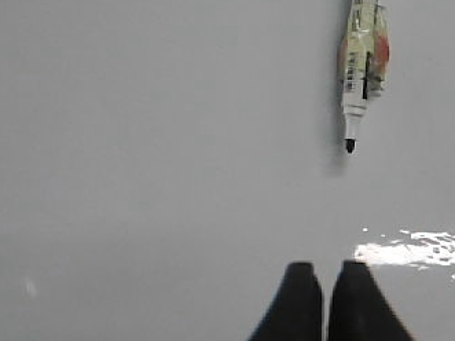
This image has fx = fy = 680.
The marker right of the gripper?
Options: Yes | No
Yes
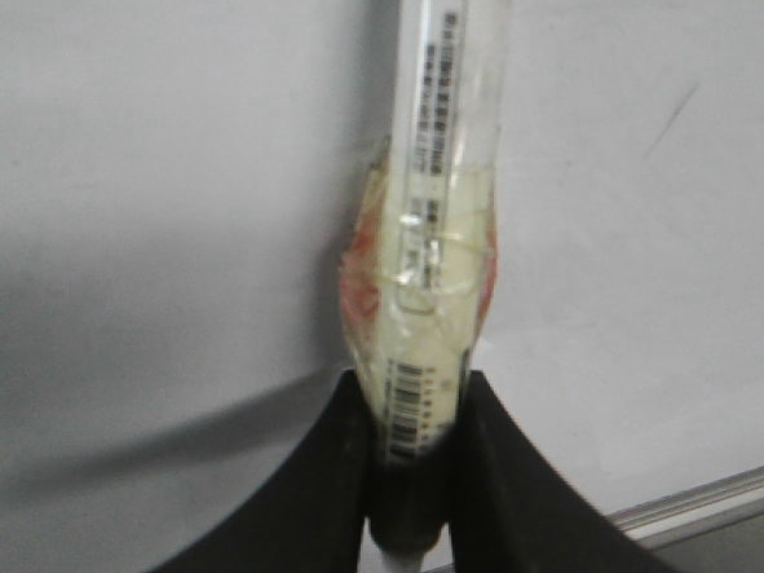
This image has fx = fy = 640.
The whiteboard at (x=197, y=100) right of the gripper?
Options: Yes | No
No
